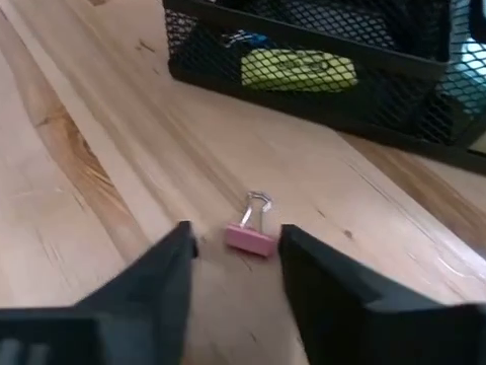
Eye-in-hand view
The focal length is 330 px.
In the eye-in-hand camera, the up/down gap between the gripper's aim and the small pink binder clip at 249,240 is 0.1 in down.
